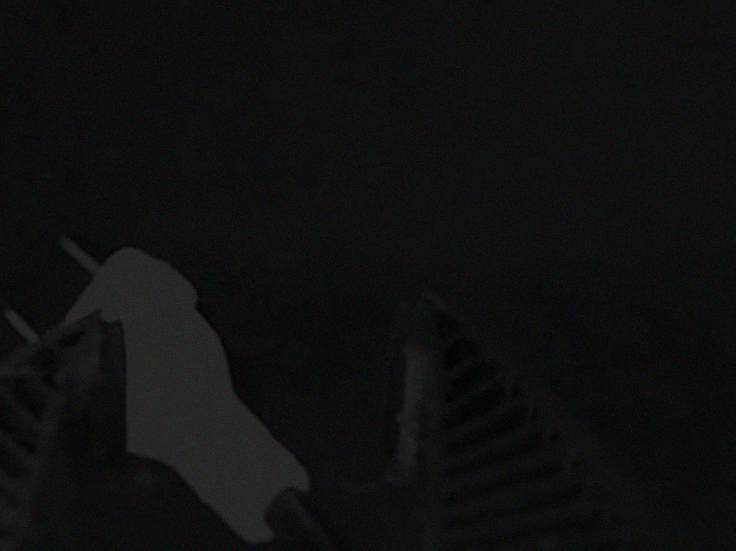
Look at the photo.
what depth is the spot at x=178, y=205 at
143 millimeters.
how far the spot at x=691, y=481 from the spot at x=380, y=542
38 millimeters.
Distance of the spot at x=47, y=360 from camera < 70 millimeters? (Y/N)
N.
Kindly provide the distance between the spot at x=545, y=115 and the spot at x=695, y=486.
48 millimeters.
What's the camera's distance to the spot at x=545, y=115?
136 millimeters.
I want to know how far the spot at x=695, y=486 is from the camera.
141 millimeters.
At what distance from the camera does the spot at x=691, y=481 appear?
141 millimeters.
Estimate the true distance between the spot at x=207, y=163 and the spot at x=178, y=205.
7 millimeters.
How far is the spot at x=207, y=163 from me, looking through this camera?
142 millimeters.
